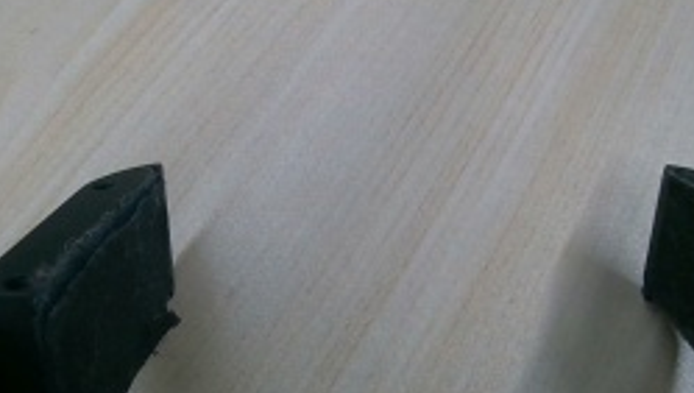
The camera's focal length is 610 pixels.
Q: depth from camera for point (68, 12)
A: About 132 millimetres from the camera.
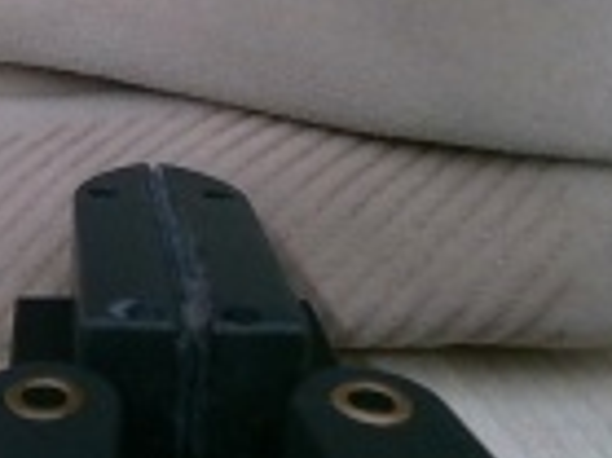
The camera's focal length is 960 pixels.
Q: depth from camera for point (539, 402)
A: About 112 millimetres from the camera.
